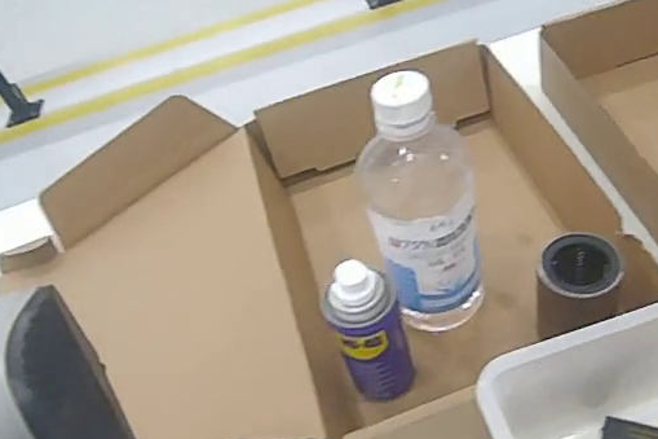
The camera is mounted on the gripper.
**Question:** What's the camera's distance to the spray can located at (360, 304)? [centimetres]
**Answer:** Roughly 34.6 cm.

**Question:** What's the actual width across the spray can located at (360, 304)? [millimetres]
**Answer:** Roughly 38 mm.

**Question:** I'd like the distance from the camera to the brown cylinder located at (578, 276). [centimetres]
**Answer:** Roughly 39.1 cm.

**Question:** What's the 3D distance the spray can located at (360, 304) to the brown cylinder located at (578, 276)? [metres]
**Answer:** Roughly 0.144 m.

